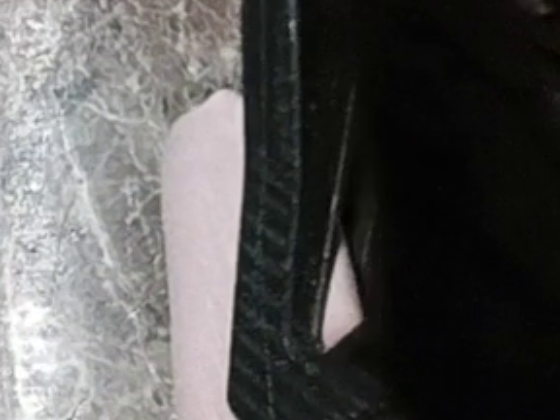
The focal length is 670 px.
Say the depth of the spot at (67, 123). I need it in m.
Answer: around 0.121 m
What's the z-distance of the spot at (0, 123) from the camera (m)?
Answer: around 0.120 m
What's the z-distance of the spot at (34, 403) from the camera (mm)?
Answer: around 110 mm
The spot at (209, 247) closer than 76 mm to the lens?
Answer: no
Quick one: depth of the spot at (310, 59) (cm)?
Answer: around 7.1 cm
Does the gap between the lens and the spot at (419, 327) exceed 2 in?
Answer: yes
